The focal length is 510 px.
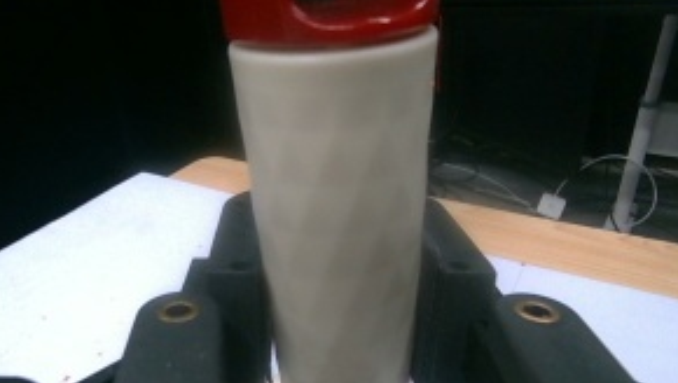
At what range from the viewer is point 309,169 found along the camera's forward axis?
62 millimetres

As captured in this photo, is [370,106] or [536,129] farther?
[536,129]

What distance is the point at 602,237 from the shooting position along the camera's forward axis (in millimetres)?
413

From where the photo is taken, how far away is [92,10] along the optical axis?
3.255 ft

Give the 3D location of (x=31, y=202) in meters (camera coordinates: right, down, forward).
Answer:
(-0.597, 0.020, 0.929)

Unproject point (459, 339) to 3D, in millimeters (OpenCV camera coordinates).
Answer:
(18, 23, 80)

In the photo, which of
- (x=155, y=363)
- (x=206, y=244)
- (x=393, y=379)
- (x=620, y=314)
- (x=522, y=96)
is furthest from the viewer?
(x=522, y=96)

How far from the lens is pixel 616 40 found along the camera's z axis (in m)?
1.420

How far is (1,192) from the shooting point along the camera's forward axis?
0.873 m

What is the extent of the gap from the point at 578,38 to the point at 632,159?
36.0 centimetres

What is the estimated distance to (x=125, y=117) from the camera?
1.105 meters

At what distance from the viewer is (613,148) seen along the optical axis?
1534mm

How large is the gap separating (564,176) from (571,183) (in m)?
0.033

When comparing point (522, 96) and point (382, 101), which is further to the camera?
point (522, 96)

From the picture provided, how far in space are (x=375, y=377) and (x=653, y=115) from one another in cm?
153.5

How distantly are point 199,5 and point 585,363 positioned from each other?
1332 mm

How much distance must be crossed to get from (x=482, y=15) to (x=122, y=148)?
791mm

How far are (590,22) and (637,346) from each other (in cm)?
137.0

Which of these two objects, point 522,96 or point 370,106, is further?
point 522,96

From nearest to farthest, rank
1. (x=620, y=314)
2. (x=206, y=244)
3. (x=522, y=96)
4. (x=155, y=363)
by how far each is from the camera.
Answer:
(x=155, y=363), (x=620, y=314), (x=206, y=244), (x=522, y=96)

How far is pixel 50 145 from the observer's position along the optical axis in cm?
94.8

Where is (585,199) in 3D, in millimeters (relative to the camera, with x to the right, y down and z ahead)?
(746, 28, 1631)

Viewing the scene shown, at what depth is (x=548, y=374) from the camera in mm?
60
